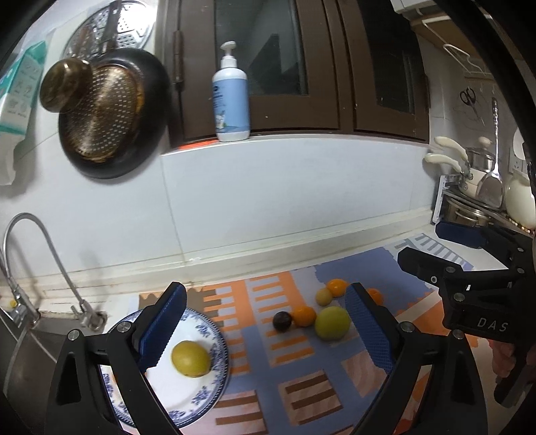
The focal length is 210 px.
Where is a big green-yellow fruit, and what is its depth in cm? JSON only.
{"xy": [332, 323], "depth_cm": 23.6}
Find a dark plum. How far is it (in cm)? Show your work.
Position in the image: (281, 321)
Edge pixels: (274, 329), (290, 313)
Apparent size = sqrt((290 - 274)^2 + (329 - 313)^2) = 23 px
Actual size ≈ 3.0 cm
Depth = focal length * actual size / apparent size = 210 * 3.0 / 23 = 27.4 cm
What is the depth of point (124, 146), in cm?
23.3
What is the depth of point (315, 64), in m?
0.337
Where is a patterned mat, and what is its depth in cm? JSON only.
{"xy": [301, 384], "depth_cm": 19.0}
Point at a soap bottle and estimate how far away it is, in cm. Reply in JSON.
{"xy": [231, 97], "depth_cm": 28.4}
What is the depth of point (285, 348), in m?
0.243
